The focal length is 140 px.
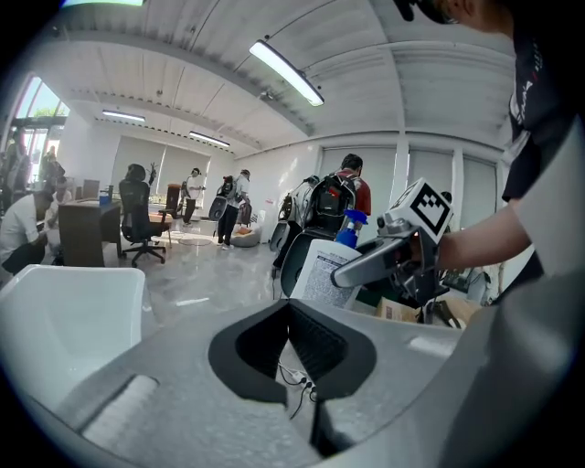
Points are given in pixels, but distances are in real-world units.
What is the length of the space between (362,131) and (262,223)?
2927mm

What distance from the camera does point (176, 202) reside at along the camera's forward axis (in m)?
3.718

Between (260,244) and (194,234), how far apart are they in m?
1.597

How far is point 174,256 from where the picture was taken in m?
1.677

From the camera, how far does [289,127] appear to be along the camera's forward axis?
2.689 meters

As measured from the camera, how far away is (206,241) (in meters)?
2.623

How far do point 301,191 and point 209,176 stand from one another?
4311mm

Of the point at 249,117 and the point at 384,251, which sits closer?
the point at 384,251

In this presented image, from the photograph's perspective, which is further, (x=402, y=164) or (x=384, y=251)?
(x=402, y=164)

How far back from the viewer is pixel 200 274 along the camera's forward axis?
1.487 meters

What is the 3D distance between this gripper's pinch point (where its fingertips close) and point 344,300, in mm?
106

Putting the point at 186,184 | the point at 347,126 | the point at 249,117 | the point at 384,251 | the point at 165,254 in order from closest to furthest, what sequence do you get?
1. the point at 384,251
2. the point at 165,254
3. the point at 347,126
4. the point at 249,117
5. the point at 186,184

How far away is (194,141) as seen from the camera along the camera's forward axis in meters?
3.721

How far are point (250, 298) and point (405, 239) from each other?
148.5 cm

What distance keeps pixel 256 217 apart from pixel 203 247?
5.341 ft

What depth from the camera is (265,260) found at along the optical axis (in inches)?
96.34

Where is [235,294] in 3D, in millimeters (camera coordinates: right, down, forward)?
(-576, 670, 1322)

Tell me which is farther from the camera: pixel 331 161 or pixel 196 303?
pixel 331 161

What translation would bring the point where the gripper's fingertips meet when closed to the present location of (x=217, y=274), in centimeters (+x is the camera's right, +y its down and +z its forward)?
(-93.9, 50.2, 148.9)

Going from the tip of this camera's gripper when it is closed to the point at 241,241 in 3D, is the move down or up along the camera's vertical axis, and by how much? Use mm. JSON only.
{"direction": "down", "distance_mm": 166}

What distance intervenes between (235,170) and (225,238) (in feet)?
11.873

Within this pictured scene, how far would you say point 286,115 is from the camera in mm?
2135

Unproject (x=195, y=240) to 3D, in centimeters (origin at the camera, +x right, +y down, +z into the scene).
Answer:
(-194.7, 19.7, 250.4)

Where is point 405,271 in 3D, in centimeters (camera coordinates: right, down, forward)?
(15.8, 5.6, 15.3)

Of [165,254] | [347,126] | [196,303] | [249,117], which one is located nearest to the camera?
[196,303]

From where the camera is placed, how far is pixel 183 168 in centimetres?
388.8

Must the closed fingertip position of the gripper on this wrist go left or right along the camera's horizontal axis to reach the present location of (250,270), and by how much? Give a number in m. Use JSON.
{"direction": "left", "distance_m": 0.585}
